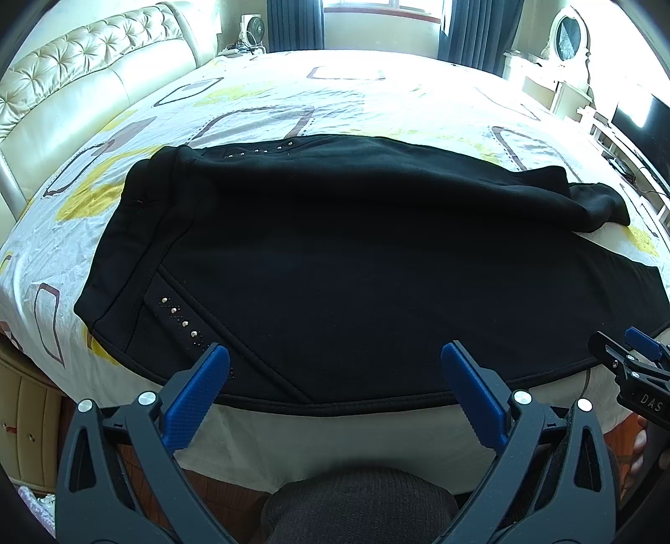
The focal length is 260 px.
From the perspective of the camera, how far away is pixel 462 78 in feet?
2.401

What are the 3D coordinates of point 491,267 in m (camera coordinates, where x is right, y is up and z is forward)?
(0.129, 0.002, 0.186)

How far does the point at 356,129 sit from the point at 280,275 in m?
0.273

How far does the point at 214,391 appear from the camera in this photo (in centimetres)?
8.8

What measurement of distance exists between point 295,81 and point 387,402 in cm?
71.4

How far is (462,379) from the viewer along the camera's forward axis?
8.5cm

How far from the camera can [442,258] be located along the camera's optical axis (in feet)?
0.623

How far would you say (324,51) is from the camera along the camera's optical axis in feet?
3.302

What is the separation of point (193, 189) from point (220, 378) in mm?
189

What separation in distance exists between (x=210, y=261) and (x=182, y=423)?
0.144 meters

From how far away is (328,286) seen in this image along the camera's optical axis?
0.570ft

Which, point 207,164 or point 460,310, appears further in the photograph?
point 207,164

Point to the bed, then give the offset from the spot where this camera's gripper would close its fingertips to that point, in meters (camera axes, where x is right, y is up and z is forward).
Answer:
(292,96), offset (-0.091, 0.398, 0.316)

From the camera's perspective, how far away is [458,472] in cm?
10.8

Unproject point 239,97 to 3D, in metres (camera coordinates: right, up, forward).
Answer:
(-0.230, 0.410, 0.480)

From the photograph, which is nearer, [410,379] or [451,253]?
[410,379]

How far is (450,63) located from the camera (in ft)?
3.280

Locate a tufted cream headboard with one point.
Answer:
(84, 70)

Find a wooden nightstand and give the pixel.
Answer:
(25, 418)

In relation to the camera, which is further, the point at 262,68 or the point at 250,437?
the point at 262,68
